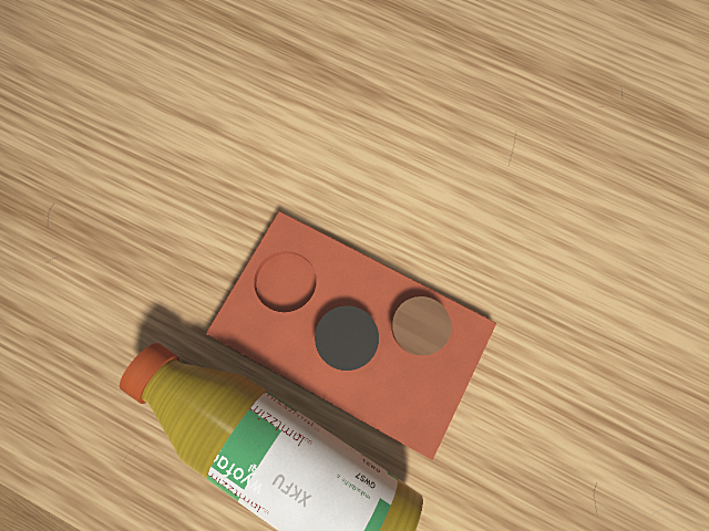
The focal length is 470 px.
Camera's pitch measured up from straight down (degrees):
13 degrees
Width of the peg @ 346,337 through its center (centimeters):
4 cm
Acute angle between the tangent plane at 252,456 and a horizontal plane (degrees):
2 degrees
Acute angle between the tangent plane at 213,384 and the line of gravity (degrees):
40 degrees
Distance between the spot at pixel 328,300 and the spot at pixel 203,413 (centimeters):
9 cm
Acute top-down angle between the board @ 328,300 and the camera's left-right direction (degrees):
28 degrees
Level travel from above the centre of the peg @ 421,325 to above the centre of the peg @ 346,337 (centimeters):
4 cm
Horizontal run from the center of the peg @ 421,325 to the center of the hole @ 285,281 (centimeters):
8 cm
